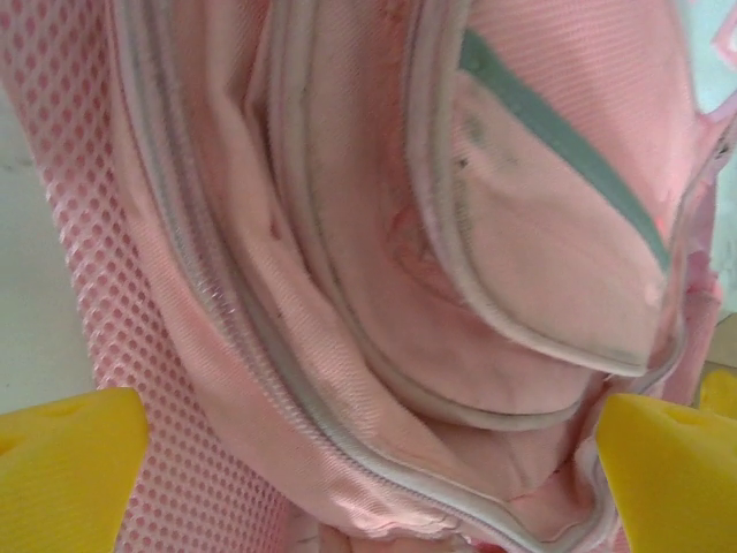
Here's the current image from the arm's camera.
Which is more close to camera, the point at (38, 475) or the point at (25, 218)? point at (38, 475)
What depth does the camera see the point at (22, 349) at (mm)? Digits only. 113
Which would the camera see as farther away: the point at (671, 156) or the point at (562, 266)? point at (671, 156)
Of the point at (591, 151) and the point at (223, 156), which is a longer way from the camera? point at (591, 151)
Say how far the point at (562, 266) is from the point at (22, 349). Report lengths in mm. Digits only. 150
